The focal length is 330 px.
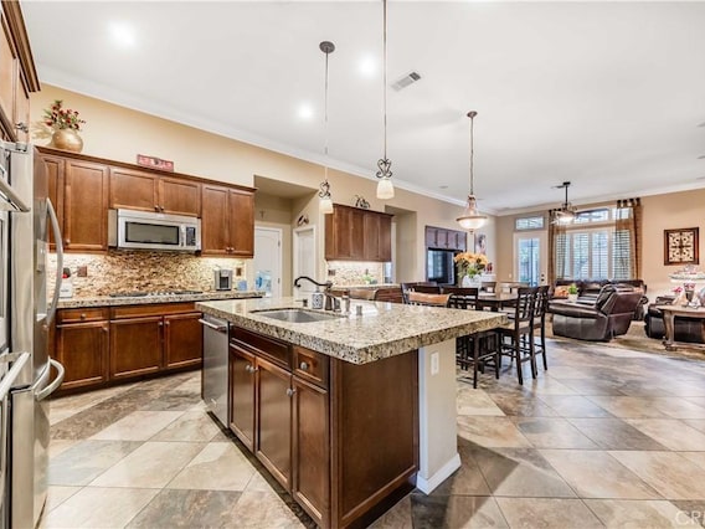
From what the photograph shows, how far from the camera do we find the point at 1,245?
1310 millimetres

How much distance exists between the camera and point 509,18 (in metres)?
2.41

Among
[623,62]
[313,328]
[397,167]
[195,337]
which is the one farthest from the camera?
[397,167]

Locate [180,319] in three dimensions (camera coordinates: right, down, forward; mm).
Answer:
(-1889, 612, 3719)

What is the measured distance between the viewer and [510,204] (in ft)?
30.3

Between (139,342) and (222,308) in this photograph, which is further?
(139,342)

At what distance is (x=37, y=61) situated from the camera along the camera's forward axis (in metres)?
3.17

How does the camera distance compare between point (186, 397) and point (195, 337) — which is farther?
point (195, 337)

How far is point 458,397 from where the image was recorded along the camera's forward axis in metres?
3.01

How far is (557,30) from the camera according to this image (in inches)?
99.4

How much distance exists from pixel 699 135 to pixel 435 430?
5886 millimetres

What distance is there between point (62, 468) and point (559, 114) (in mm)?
5612

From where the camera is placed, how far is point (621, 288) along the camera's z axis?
6263mm

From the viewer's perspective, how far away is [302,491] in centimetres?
157

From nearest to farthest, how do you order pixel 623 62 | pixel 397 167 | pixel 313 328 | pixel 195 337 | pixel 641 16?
1. pixel 313 328
2. pixel 641 16
3. pixel 623 62
4. pixel 195 337
5. pixel 397 167

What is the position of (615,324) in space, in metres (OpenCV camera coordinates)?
(4.48, 1.03, 5.34)

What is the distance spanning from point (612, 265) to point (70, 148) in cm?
1061

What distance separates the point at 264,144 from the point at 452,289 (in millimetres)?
3360

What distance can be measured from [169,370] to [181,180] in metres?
2.18

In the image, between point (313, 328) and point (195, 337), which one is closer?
point (313, 328)

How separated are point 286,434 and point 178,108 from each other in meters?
3.94

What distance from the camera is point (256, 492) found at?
1.81m

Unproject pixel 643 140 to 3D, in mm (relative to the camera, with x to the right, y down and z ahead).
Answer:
(4334, -1834, 4636)
